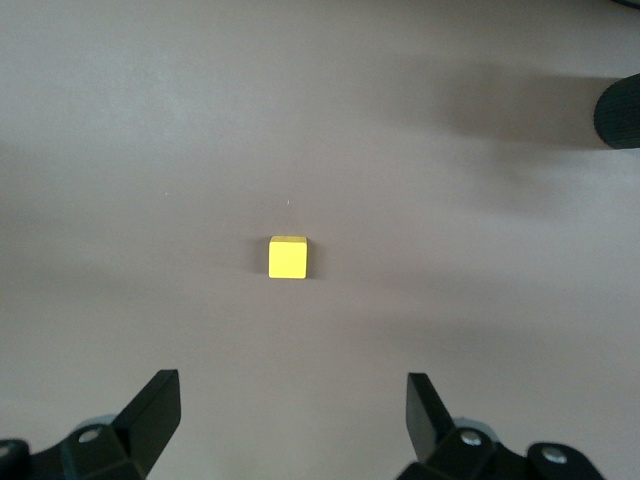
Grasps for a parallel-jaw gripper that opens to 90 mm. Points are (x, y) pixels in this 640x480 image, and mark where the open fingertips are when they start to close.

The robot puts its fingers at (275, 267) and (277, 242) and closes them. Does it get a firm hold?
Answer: No

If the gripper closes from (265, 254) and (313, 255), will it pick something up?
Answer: Yes

